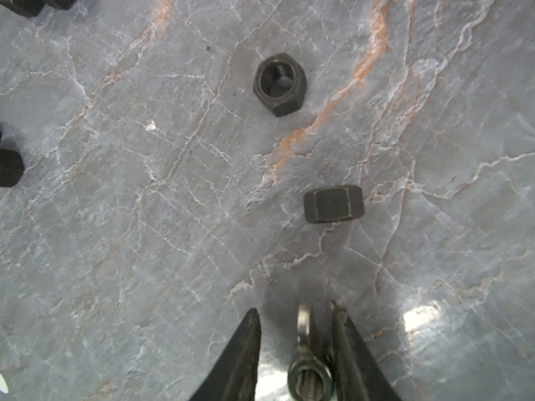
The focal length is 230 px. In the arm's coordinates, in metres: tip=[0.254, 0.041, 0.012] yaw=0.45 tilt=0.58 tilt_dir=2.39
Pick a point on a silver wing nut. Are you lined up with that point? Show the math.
Silver wing nut: pixel (307, 376)
Where the gripper would land: (295, 314)
Offset right in the image ≈ 0.006 m
Offset up in the image ≈ -0.018 m
Image right, in the arm's axes = (cos(yaw), sin(yaw)) = (cos(0.45), sin(0.45)) = (0.900, 0.435)
Image up, in the arm's axes = (-sin(yaw), cos(yaw)) = (-0.435, 0.900)
Move = offset right · image right + offset up · image up = 0.006 · (0.900, 0.435) + (-0.018) · (-0.435, 0.900) = (0.013, -0.014) m
Target = tip + move = (0.254, 0.041) + (0.013, -0.014) = (0.267, 0.027) m
Length of the move = √(0.013² + (-0.014)²) = 0.019 m
Lined up (within 0.02 m)? 0.019 < 0.02, so yes
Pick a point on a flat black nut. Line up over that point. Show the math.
Flat black nut: pixel (280, 84)
Where the gripper would land: (295, 314)
Offset right in the image ≈ -0.006 m
Offset up in the image ≈ 0.097 m
Image right, in the arm's axes = (cos(yaw), sin(yaw)) = (cos(0.45), sin(0.45)) = (0.900, 0.435)
Image up, in the arm's axes = (-sin(yaw), cos(yaw)) = (-0.435, 0.900)
Move = offset right · image right + offset up · image up = -0.006 · (0.900, 0.435) + 0.097 · (-0.435, 0.900) = (-0.048, 0.085) m
Target = tip + move = (0.254, 0.041) + (-0.048, 0.085) = (0.206, 0.126) m
Length of the move = √((-0.048)² + 0.085²) = 0.098 m
Lined up to begin with (within 0.02 m)? 0.098 ≥ 0.02, so no
